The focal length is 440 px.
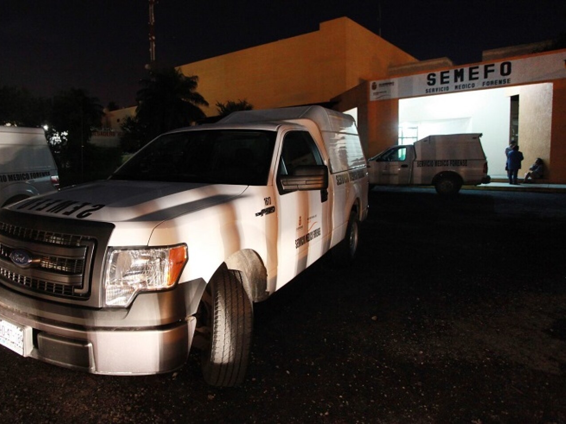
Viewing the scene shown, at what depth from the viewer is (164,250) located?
243 cm

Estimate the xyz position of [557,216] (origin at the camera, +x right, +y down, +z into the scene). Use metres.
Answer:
(6.27, 0.10, 10.13)

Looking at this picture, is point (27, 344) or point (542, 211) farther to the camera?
point (542, 211)

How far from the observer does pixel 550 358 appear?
3457 millimetres

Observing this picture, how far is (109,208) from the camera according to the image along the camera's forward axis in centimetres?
261

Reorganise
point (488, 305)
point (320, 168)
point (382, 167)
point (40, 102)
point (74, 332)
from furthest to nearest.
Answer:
point (40, 102)
point (382, 167)
point (488, 305)
point (320, 168)
point (74, 332)

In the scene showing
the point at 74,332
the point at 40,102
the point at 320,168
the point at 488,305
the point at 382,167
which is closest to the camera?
the point at 74,332

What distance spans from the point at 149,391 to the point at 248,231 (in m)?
1.27

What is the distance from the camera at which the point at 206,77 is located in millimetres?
47727

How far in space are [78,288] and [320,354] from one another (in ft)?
6.34

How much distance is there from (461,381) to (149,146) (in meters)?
3.46

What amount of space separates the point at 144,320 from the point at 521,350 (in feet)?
9.81

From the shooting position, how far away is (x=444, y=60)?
31356 millimetres

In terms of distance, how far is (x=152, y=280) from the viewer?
95.4 inches

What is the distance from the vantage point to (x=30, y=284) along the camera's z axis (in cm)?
265

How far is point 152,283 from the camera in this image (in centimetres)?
243

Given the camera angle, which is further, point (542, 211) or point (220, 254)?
point (542, 211)

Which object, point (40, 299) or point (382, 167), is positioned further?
point (382, 167)

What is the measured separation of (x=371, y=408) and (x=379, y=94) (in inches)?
837

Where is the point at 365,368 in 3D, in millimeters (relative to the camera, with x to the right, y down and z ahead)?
(613, 1170, 3299)

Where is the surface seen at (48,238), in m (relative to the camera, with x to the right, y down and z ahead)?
(-1.37, 0.15, 2.57)

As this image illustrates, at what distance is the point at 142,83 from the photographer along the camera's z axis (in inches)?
1288

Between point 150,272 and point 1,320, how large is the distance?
1.12 meters
